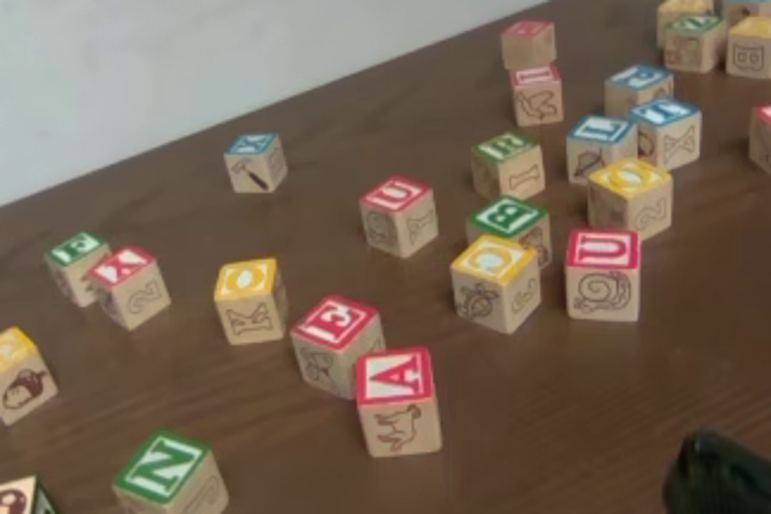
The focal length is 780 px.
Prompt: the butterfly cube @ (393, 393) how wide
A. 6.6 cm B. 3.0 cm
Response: B

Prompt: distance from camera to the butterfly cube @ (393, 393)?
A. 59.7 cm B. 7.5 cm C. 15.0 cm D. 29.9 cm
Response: D

